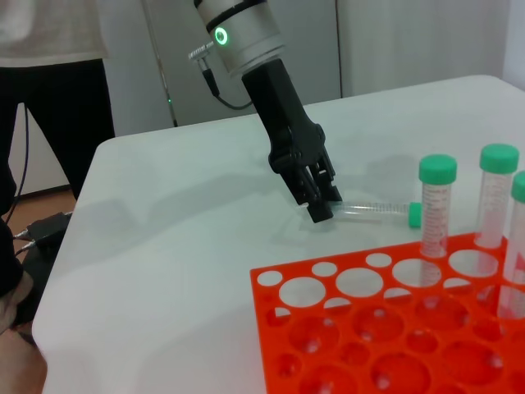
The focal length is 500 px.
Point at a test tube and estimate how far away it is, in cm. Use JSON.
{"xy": [498, 163], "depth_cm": 29.6}
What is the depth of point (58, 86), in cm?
118.5
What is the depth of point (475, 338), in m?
0.27
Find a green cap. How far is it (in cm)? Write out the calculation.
Pixel: (438, 168)
Opposite edges: (438, 154), (438, 185)
Span in pixels = 185 − 154 = 31 px
Real span ≈ 2.0 cm
Depth = focal length × real span / span in pixels = 500 × 2.0 / 31 = 32.3 cm
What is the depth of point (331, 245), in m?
0.46
